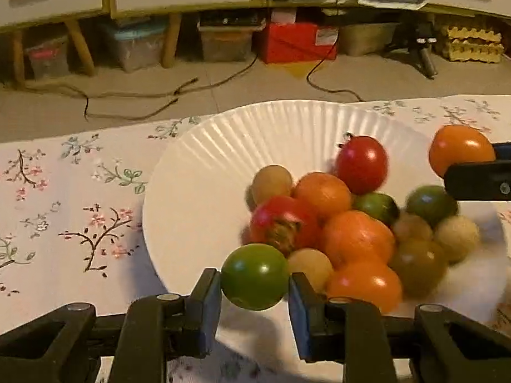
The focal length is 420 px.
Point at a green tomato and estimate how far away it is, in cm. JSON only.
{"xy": [254, 277], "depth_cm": 14.5}
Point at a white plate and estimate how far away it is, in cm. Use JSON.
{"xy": [196, 215], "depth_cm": 23.2}
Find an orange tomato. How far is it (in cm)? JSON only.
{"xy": [369, 280], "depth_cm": 18.3}
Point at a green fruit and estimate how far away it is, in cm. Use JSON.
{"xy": [378, 204], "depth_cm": 23.7}
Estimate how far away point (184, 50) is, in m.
1.181
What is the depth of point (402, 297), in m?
0.205
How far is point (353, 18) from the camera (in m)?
1.158
